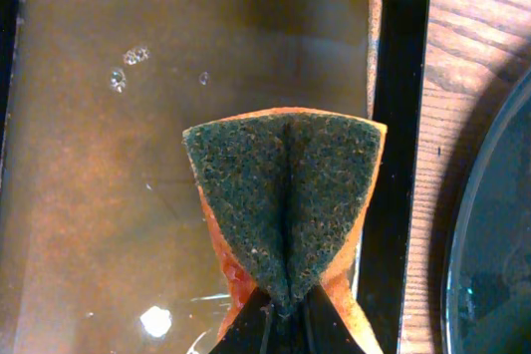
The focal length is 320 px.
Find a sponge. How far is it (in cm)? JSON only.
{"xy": [286, 161], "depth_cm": 9.2}
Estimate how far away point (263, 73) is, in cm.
16.4
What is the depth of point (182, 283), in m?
0.16
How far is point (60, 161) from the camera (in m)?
0.15
